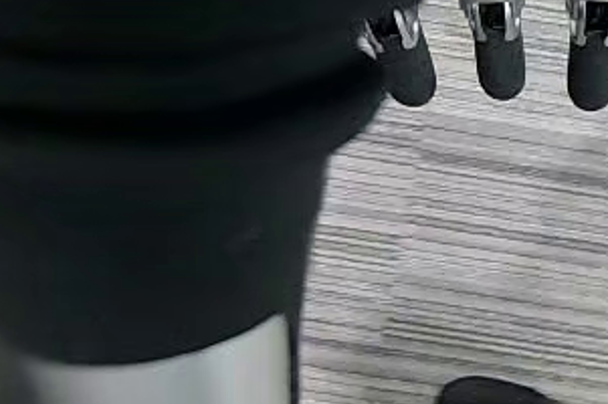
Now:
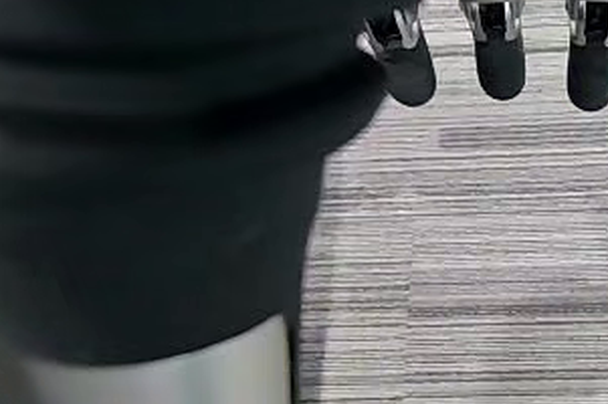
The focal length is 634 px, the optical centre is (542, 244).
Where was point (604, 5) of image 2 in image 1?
on the gripper
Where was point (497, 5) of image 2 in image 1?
on the gripper
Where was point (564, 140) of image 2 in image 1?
out of view
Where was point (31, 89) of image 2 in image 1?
on the gripper
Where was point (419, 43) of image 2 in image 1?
on the gripper
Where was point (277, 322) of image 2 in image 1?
on the gripper
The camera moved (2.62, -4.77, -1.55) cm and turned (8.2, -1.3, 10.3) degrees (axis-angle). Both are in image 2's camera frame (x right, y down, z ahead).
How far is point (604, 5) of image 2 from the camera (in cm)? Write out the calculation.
In image 1: it moves with the camera, so can't triangulate
Depth ≈ 16.2 cm
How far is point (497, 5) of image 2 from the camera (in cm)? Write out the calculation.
In image 1: it moves with the camera, so can't triangulate
Depth ≈ 16.4 cm
